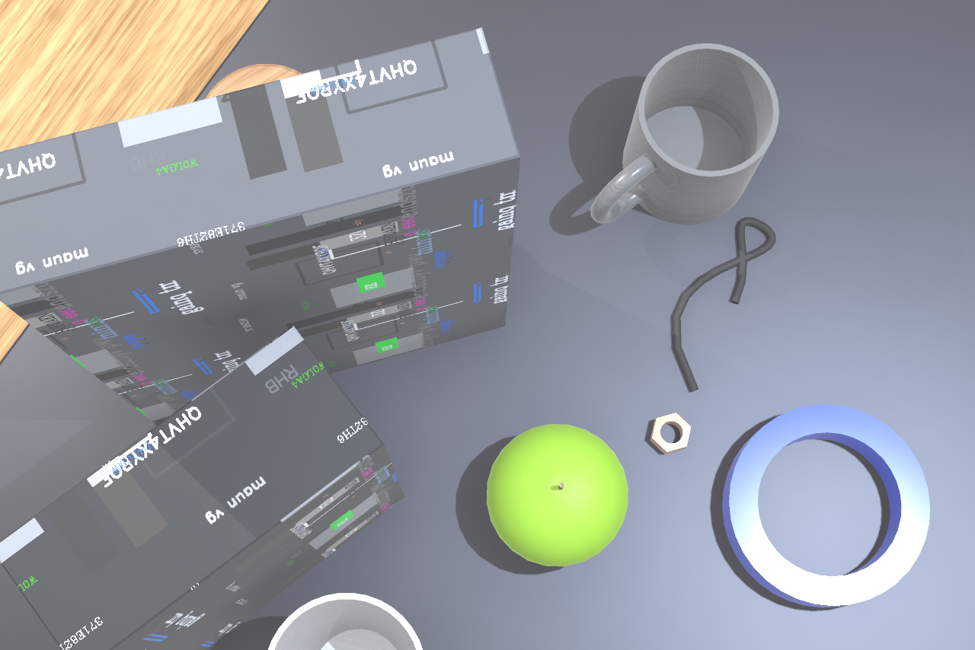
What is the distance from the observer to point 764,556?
83.8 cm

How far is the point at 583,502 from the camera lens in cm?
80.1

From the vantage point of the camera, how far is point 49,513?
0.659m

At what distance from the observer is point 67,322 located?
2.110ft

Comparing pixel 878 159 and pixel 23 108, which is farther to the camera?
pixel 23 108

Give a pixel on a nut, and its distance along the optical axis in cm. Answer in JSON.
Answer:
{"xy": [676, 422], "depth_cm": 86.8}

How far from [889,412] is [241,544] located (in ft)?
1.291

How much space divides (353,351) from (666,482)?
18.5 cm

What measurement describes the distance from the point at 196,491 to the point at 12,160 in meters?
0.156

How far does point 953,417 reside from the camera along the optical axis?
87.9cm

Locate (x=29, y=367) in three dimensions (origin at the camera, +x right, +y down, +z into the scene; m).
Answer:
(-0.252, 0.023, 0.881)

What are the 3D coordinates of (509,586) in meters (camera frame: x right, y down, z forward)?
(0.012, 0.140, 0.858)

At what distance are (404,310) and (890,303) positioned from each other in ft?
0.942

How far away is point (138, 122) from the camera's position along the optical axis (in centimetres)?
59.8

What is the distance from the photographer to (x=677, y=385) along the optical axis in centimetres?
88.2

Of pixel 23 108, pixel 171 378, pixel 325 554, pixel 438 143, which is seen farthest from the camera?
pixel 23 108

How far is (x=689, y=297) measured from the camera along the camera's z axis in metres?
0.889
